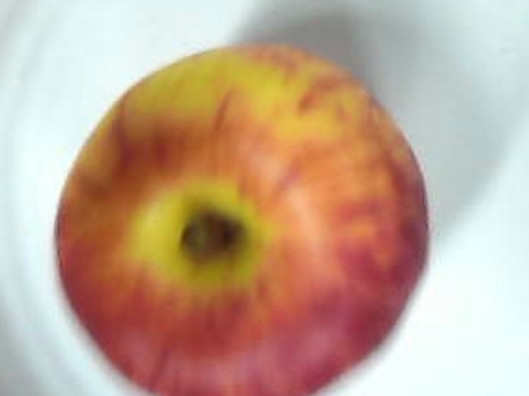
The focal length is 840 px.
<question>Do you know how wide the apple is?
[A] 2.6 inches
[B] 1.3 inches</question>
<answer>[A] 2.6 inches</answer>
<question>Could you estimate how far the apple is from the camera?
[A] 5.6 inches
[B] 8.5 inches</question>
<answer>[A] 5.6 inches</answer>
